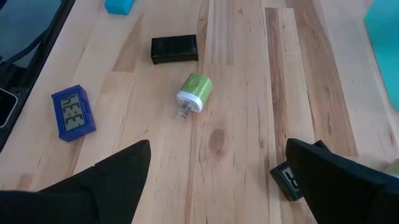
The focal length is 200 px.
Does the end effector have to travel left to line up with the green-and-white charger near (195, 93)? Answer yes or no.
Yes.
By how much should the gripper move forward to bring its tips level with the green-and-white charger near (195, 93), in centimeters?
11.9 cm.
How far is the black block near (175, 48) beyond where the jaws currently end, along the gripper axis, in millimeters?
185 mm.
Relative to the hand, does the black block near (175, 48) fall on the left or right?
Left.
